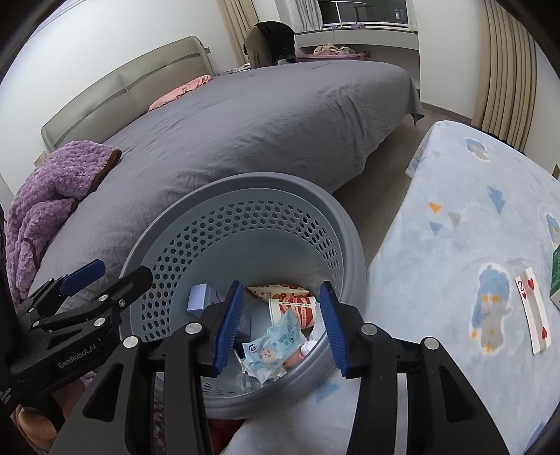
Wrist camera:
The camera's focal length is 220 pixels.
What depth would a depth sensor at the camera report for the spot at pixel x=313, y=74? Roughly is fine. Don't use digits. Six hundred thirty-six millimetres.
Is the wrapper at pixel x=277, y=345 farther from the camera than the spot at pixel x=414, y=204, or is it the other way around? The wrapper at pixel x=277, y=345.
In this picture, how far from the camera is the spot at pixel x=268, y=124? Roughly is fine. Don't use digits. Three hundred eighty-three millimetres.
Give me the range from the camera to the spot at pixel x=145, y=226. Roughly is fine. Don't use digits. Two hundred eighty-eight millimetres.
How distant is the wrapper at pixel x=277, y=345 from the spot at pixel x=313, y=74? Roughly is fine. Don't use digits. Eight hundred sixty-seven millimetres.
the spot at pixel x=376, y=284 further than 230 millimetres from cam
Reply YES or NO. NO.
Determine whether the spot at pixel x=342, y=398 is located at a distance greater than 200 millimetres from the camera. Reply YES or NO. NO.
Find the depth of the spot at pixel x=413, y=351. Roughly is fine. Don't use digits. Sixty-six millimetres.
